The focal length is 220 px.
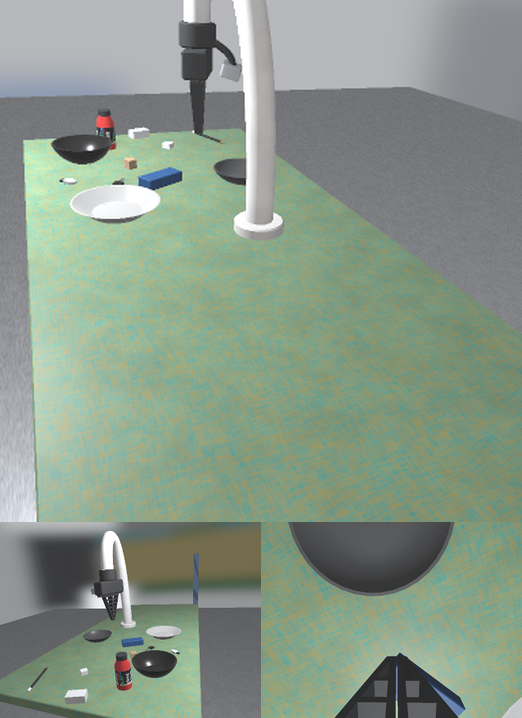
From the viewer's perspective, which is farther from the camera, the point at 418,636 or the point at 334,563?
the point at 418,636

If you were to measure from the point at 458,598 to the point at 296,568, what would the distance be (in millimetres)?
164

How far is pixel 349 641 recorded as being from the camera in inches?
9.31

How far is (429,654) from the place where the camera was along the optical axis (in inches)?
9.43

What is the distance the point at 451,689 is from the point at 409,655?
0.06 metres

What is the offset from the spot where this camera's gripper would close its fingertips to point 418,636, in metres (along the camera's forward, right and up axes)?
(0.108, 0.026, 0.010)

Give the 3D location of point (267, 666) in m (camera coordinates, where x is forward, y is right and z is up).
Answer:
(0.245, -0.139, -0.052)

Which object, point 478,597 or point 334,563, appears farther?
point 478,597

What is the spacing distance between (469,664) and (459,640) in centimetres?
3.2

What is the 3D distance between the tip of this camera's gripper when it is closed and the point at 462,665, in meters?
0.14

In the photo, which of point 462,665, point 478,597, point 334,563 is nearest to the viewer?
point 334,563

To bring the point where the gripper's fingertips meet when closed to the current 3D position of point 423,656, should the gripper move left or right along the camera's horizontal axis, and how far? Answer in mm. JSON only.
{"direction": "right", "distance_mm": 32}

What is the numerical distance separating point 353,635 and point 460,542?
142mm

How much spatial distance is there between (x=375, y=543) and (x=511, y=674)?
0.666ft

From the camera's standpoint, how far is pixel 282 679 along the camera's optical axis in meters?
0.25

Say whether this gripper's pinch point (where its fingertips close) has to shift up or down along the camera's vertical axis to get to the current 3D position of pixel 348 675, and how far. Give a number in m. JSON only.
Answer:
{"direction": "down", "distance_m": 0.034}

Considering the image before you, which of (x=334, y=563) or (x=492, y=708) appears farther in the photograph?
(x=492, y=708)

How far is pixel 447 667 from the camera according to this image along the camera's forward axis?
244 mm

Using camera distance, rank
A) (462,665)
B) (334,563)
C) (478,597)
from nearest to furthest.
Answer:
(334,563)
(478,597)
(462,665)

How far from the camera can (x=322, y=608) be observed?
8.93 inches

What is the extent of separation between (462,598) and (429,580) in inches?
1.52

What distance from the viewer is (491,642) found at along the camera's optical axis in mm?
235

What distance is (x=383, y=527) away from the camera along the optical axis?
0.661 ft

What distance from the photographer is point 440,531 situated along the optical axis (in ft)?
0.61

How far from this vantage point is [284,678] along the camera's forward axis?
249 mm

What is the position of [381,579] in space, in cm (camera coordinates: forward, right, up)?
(20.3, -0.9, 3.8)

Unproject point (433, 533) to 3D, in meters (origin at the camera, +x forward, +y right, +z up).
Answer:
(0.191, 0.037, 0.075)
